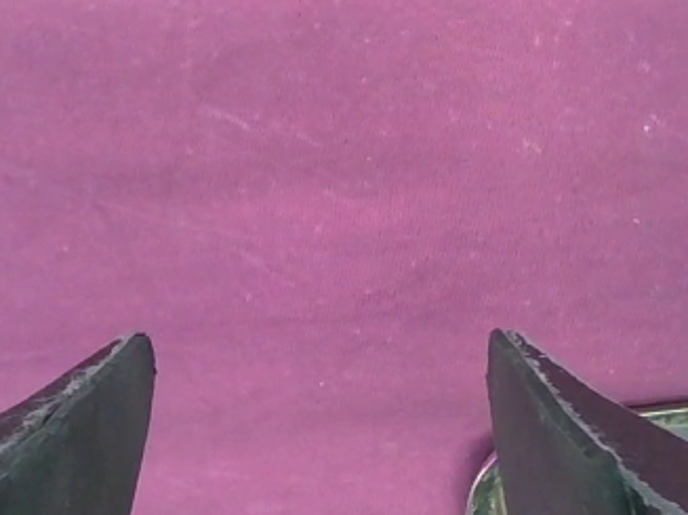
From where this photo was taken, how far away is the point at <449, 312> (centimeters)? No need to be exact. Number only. 27
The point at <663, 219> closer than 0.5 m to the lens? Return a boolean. True
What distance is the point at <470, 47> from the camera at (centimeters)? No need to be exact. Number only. 24
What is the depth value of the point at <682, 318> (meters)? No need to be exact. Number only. 0.26
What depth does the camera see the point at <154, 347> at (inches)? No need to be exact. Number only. 11
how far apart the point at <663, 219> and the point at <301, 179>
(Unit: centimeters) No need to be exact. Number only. 11
